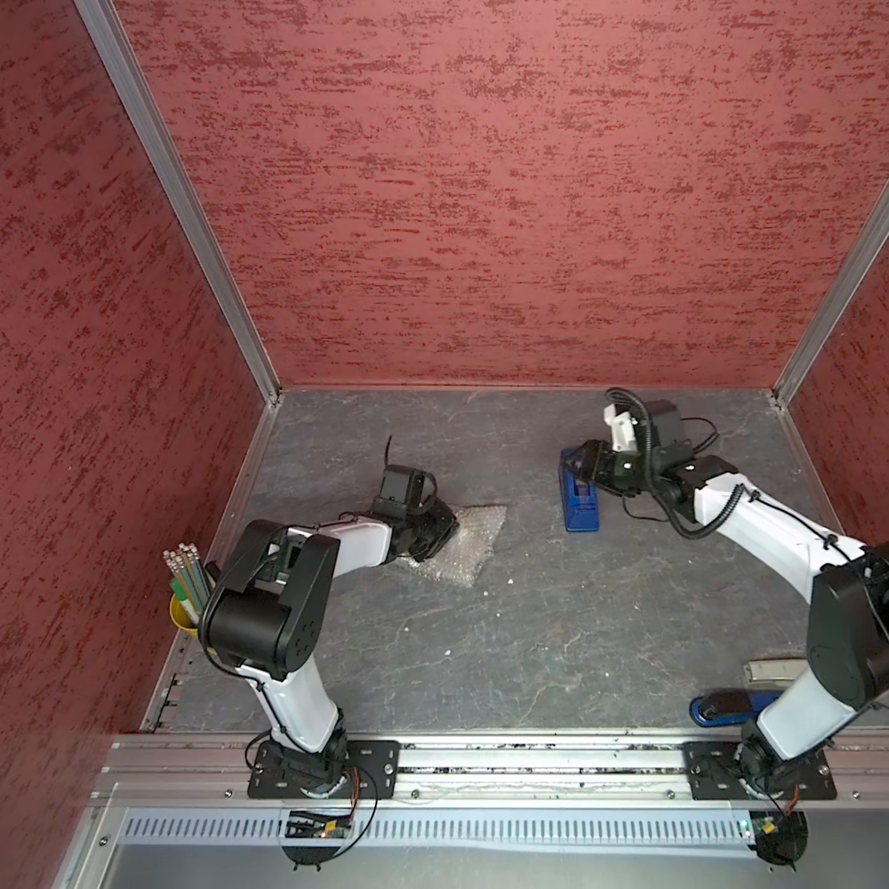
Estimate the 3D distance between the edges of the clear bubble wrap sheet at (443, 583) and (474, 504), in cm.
15.4
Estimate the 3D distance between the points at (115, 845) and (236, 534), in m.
0.471
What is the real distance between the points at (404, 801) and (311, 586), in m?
0.435
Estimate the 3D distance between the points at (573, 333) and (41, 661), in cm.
99.0
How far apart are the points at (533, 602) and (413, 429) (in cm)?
46.7
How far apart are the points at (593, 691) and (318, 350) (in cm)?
88.1
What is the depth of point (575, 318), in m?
1.110
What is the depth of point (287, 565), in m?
0.548
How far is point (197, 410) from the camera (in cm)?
98.6
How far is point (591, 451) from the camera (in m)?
0.804
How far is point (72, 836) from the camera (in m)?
0.712
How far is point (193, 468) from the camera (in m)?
0.971
